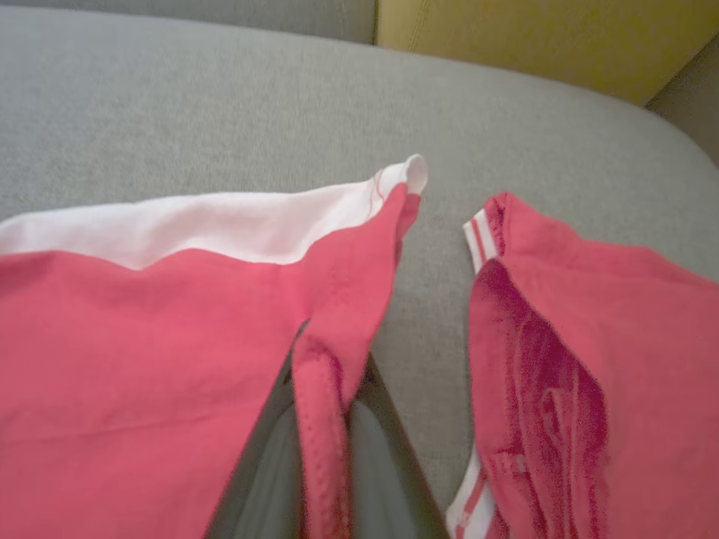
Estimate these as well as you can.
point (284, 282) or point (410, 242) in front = Point (284, 282)
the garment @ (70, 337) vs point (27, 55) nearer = The garment @ (70, 337)
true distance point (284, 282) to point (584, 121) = 11.2 inches
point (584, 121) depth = 12.3 inches
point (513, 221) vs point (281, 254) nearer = Point (281, 254)
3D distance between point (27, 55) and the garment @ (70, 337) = 7.1 inches
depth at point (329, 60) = 10.4 inches
